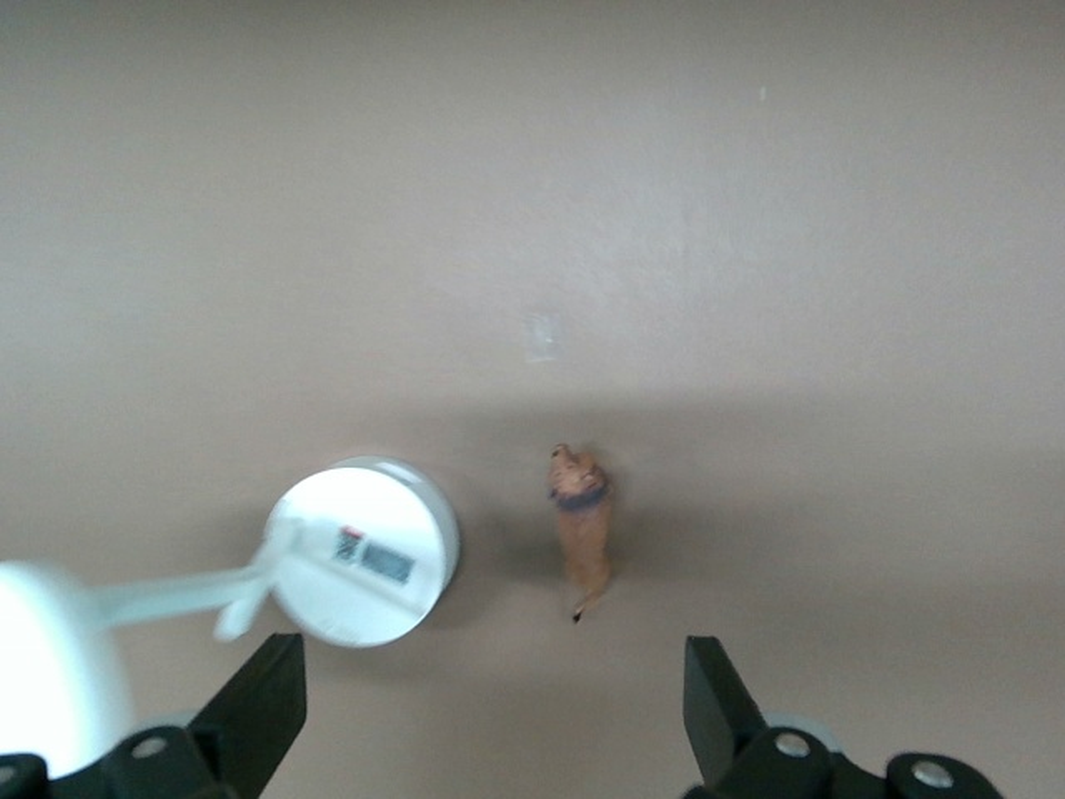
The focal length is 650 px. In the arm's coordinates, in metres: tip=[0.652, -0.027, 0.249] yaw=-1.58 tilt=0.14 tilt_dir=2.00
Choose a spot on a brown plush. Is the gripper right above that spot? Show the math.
Brown plush: pixel (583, 491)
Spot straight below the gripper: (562, 472)
Gap right in the image ≈ 0.011 m
Gap up in the image ≈ -0.009 m
Image right, in the arm's axes = (cos(yaw), sin(yaw)) = (cos(-1.58), sin(-1.58)) = (-0.009, -1.000)
Image up, in the arm's axes = (-sin(yaw), cos(yaw)) = (1.000, -0.009)
Move = gap right × image right + gap up × image up = 0.011 × (-0.009, -1.000) + (-0.009) × (1.000, -0.009) = (-0.009, -0.011) m
New position = tip + move = (0.652, -0.027) + (-0.009, -0.011) = (0.643, -0.038) m
Distance to move = √((-0.009)² + (-0.011)²) = 0.014 m
Lined up (within 0.02 m)? 0.014 < 0.02, so yes
